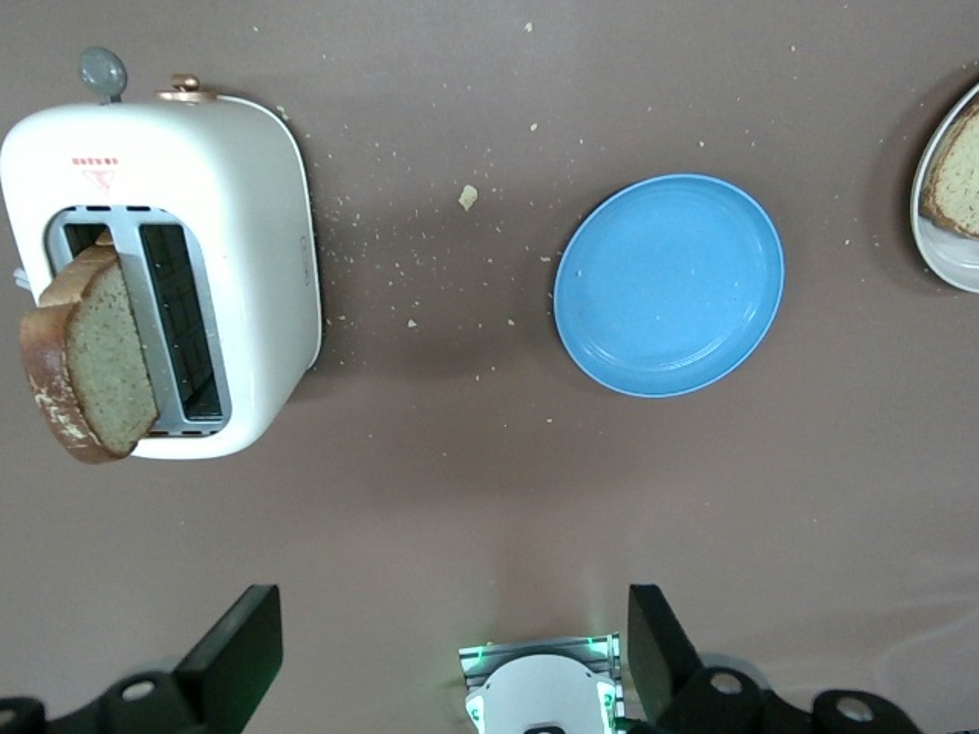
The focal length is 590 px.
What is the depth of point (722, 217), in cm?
49.3
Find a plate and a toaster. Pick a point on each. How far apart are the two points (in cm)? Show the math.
Plate: pixel (670, 276), depth ≈ 51.7 cm
Toaster: pixel (188, 175), depth ≈ 32.3 cm
Gap in the image plane ≈ 32.3 cm
Depth gap = 51.7 − 32.3 = 19.4 cm
Total distance = √(gap in the image plane² + depth gap²) = √(32.3² + 19.4²) = 37.7 cm
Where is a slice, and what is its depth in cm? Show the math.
Location: (83, 358)
Edges: (61, 273), (110, 460)
Apparent size = √((110 − 61)² + (460 − 273)²) = 193 px
Real size ≈ 10.4 cm
Depth = focal length × real size ÷ apparent size = 590 × 10.4 ÷ 193 = 31.8 cm
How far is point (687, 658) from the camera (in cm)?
11.5
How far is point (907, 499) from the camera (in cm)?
63.6
